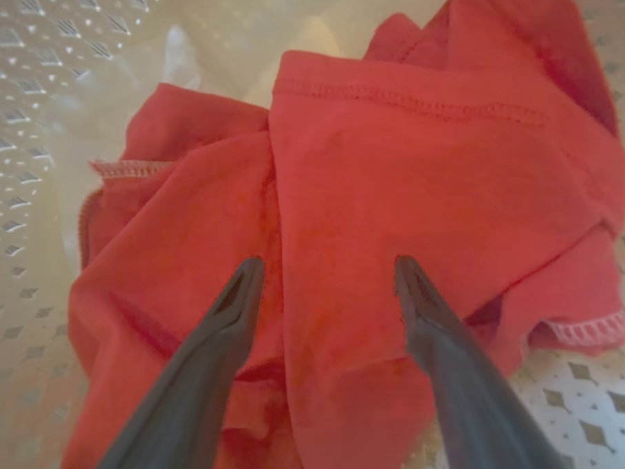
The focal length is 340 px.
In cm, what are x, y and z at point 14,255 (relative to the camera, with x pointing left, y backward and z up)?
(12.6, -14.8, -0.9)

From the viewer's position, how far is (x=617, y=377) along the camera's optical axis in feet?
0.327

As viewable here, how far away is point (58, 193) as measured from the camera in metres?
0.154

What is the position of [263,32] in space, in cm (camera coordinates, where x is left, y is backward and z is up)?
(2.4, -16.4, 9.9)

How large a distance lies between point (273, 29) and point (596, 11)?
5.30 inches

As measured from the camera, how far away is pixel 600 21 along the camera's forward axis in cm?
10.3

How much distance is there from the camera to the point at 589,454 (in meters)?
0.095

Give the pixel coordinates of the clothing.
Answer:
(439, 174)

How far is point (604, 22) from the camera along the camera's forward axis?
103mm

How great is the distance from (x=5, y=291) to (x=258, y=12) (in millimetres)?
167

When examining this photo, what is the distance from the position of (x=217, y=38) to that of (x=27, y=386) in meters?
0.174

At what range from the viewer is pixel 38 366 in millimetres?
156

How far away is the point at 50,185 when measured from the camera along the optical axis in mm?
151

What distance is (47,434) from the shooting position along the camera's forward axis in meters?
0.143
